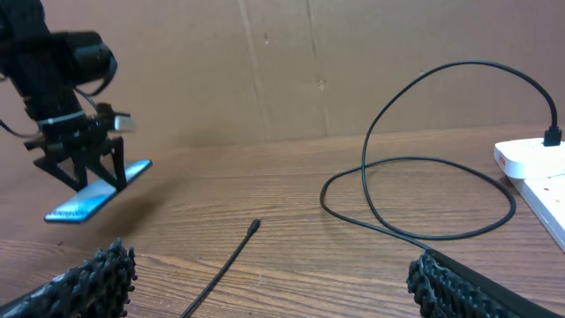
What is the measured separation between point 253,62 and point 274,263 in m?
0.447

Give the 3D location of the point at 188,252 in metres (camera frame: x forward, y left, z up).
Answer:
(0.393, 0.126, -0.130)

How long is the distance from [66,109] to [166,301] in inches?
10.99

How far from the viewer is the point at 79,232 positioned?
0.503 metres

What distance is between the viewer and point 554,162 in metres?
0.324

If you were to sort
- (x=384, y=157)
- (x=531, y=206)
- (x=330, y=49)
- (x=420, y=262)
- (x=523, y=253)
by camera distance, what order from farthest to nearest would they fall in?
1. (x=330, y=49)
2. (x=384, y=157)
3. (x=531, y=206)
4. (x=523, y=253)
5. (x=420, y=262)

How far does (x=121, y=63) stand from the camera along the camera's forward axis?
0.746 m

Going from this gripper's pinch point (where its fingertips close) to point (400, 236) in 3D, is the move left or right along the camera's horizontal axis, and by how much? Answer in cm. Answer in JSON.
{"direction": "right", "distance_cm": 14.1}

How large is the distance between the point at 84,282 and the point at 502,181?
1.534 feet

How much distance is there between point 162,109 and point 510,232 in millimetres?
759

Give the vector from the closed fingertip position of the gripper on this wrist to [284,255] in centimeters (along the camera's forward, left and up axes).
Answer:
(25.5, -0.6, -8.5)

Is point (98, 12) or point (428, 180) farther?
point (98, 12)

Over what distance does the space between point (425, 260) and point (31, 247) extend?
642 mm

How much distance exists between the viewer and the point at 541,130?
0.477 meters

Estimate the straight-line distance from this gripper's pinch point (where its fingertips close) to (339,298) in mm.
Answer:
222

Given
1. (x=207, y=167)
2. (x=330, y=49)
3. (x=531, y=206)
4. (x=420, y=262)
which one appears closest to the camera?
(x=420, y=262)

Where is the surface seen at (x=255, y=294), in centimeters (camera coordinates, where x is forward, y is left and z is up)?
(30.7, 2.6, -14.7)

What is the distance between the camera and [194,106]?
2.395 ft

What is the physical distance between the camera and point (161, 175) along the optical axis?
65.5 centimetres

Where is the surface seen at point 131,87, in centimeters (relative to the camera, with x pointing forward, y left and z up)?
(77.1, 40.1, 18.9)

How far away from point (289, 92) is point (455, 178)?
0.368 meters

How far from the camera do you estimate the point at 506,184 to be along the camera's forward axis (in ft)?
1.229

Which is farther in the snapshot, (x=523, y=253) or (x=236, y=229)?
(x=236, y=229)

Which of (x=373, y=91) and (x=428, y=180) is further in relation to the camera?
(x=373, y=91)

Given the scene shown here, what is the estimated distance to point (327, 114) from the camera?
2.059ft

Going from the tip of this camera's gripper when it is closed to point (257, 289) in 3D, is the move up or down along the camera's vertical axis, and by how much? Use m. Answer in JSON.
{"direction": "down", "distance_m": 0.110}

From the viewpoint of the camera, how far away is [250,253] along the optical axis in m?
0.364
